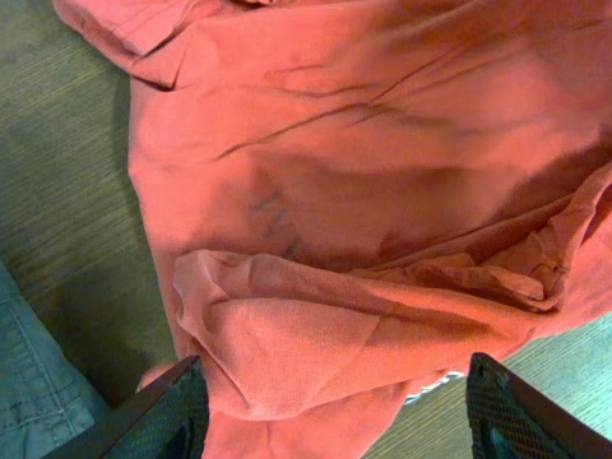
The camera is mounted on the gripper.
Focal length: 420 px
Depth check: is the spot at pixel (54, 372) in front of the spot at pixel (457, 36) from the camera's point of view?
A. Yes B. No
A
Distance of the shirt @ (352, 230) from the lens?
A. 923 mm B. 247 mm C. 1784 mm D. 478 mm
B
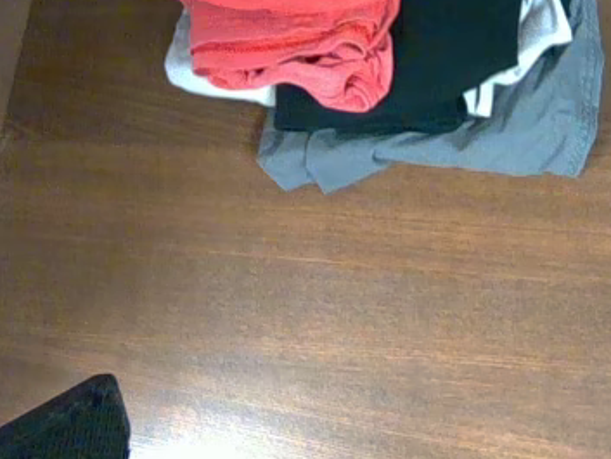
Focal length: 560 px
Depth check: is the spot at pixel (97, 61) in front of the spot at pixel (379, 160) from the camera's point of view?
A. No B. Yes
A
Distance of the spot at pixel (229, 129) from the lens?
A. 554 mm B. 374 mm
A
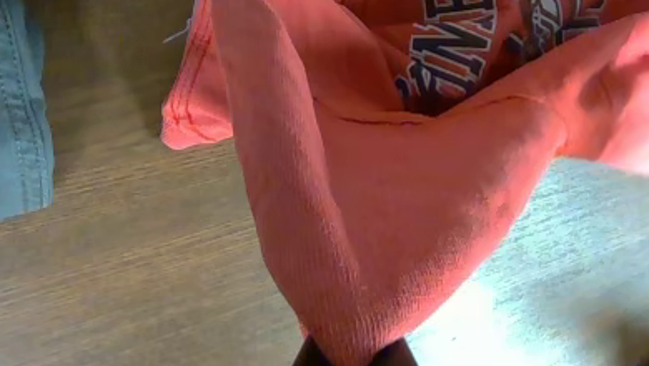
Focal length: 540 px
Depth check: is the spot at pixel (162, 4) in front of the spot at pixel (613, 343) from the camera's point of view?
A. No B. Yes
B
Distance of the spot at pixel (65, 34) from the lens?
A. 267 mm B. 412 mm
A
